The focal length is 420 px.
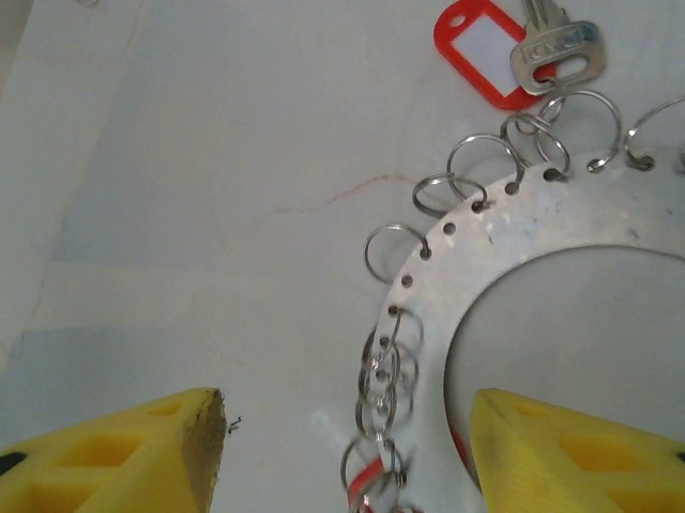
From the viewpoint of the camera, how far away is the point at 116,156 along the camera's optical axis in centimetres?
26.7

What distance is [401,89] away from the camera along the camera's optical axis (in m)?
0.159

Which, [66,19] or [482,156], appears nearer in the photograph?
[482,156]

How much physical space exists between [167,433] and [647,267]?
4.83 inches

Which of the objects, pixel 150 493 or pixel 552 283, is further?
pixel 552 283

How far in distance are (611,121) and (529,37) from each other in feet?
0.128

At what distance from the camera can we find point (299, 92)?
0.187 meters

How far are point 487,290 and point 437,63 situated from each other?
8.4 cm

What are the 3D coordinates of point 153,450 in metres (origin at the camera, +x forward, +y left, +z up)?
(0.065, 0.029, -0.030)

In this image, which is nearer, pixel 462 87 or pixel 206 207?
pixel 462 87

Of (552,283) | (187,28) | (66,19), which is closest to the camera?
(552,283)

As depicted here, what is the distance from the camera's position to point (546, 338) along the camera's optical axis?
0.407 ft

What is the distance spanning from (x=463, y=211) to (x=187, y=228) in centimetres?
14.5

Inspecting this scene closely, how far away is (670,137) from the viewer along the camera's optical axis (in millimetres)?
112

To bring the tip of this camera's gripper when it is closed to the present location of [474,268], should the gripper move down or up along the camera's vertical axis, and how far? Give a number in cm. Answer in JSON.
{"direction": "up", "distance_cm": 3.0}

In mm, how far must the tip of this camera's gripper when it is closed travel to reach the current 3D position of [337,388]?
70

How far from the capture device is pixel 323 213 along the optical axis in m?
0.173

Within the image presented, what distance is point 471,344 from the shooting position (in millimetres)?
136

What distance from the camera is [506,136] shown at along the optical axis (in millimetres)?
136

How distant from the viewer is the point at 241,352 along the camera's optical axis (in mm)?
190

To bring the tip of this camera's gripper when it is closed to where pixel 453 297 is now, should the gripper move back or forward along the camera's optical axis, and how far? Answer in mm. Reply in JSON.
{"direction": "forward", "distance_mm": 47}

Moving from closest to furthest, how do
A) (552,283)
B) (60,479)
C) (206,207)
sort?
1. (60,479)
2. (552,283)
3. (206,207)

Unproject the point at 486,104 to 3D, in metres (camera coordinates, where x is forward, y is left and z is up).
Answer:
(0.141, -0.049, 0.051)

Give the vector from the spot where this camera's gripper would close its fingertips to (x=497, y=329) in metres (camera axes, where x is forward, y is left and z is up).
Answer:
(0.038, -0.048, 0.011)

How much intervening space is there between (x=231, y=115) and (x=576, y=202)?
16.0cm

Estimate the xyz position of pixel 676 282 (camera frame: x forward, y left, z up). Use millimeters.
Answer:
(109, -88, -7)

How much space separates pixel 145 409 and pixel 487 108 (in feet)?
0.432
